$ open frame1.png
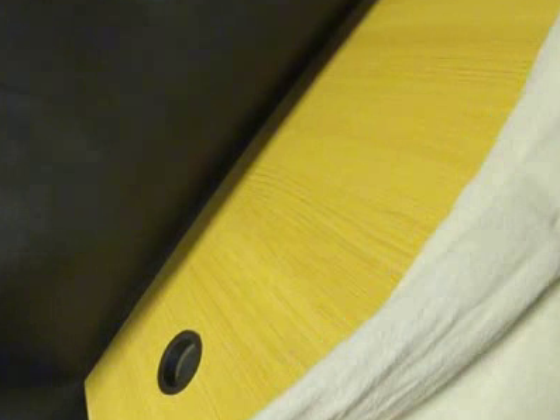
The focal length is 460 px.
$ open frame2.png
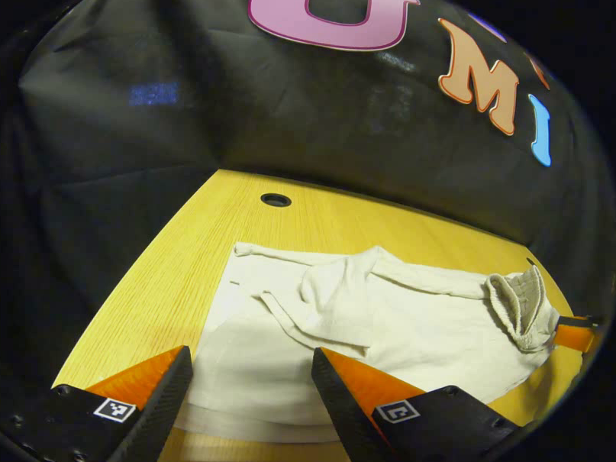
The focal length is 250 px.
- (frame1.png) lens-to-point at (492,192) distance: 7 in.
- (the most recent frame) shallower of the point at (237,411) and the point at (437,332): The point at (237,411).
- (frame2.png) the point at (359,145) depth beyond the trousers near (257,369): 13 in.
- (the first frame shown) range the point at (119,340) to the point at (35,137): 9 in.
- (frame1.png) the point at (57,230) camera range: 14 in.
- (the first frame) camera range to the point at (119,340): 16 in.
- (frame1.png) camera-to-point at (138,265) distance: 16 in.
